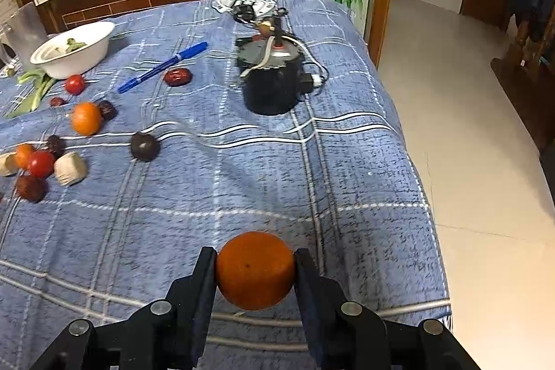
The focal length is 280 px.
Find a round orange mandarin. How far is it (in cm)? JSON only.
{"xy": [256, 270], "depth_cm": 10.2}
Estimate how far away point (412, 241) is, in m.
0.154
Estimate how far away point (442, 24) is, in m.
2.304
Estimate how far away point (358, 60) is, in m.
0.281
